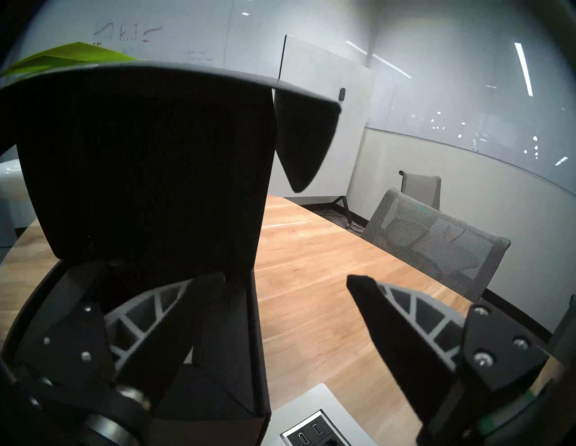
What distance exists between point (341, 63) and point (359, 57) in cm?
67.9

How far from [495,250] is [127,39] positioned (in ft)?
7.862

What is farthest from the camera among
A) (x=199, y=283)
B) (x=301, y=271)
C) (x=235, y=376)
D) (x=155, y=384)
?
(x=301, y=271)

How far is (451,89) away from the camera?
1783 mm

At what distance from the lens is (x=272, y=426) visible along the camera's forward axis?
221 mm

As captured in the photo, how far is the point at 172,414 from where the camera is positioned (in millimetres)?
112

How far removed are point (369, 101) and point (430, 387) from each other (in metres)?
2.817

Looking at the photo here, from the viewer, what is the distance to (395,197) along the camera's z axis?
0.802 meters

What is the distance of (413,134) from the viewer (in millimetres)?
2187

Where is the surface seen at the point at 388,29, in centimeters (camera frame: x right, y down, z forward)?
(124.0, -224.5, 219.4)

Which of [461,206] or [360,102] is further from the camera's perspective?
[360,102]

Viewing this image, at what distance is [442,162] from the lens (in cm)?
196.8

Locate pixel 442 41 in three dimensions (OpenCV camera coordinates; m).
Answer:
(1.594, -1.767, 1.737)

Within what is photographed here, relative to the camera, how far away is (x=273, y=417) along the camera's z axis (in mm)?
232

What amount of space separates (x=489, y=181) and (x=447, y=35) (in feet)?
4.988

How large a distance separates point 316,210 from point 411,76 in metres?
1.896

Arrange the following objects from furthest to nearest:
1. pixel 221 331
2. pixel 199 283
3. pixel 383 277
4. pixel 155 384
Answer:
pixel 383 277 > pixel 221 331 > pixel 199 283 > pixel 155 384

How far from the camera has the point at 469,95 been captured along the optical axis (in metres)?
1.659

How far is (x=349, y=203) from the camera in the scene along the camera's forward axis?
117.51 inches

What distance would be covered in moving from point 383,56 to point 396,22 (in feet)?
1.483

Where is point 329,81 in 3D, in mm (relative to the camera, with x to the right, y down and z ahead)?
(438, -1310, 2004)

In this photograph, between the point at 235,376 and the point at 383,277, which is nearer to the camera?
the point at 235,376

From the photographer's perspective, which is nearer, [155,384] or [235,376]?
[155,384]
